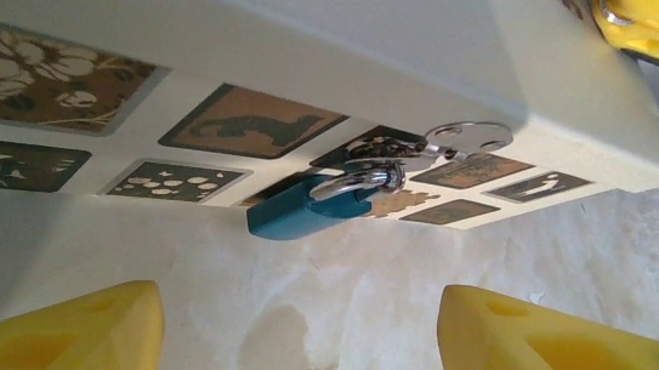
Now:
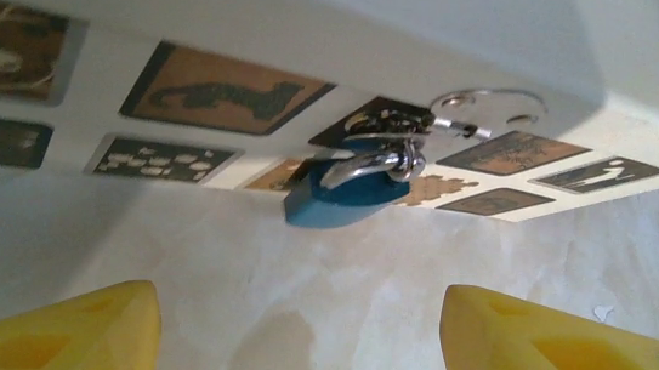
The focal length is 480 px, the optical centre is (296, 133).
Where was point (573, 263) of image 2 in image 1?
[511, 258]
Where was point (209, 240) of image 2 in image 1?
[214, 244]
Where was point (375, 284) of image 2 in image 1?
[354, 280]
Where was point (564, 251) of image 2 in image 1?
[504, 247]
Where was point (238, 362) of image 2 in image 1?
[245, 352]
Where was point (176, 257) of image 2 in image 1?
[187, 260]
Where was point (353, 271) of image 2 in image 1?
[335, 268]
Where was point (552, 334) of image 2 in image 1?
on the gripper
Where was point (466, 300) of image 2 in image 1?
on the gripper
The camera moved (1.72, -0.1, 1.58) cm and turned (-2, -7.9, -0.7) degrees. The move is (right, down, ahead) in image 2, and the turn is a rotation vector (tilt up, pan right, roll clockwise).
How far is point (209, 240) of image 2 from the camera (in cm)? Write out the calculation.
Same point in image 1: (214, 244)
Lens distortion: small
Without the rotation = (214, 244) rotated by (2, 7.9, 0.7) degrees = (280, 224)
Parallax in x = 280 - 209 = 71 px
Pixels from centre = 280 - 296 = -16 px
Depth = (focal length * move right - pixels from centre * move ahead) / parallax = (480 * 1.72 - (-16) * 1.58) / 71 = (825.6 - (-25.28)) / 71 = 850.88 / 71 = 12.0 cm
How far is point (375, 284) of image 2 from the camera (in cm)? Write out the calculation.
Same point in image 1: (354, 280)
Lens distortion: small
Without the rotation = (354, 280) rotated by (2, 7.9, 0.7) degrees = (420, 267)
Parallax in x = 420 - 375 = 45 px
Pixels from centre = 420 - 296 = 124 px
Depth = (focal length * move right - pixels from centre * move ahead) / parallax = (480 * 1.72 - 124 * 1.58) / 45 = (825.6 - 195.92) / 45 = 629.68 / 45 = 14.0 cm
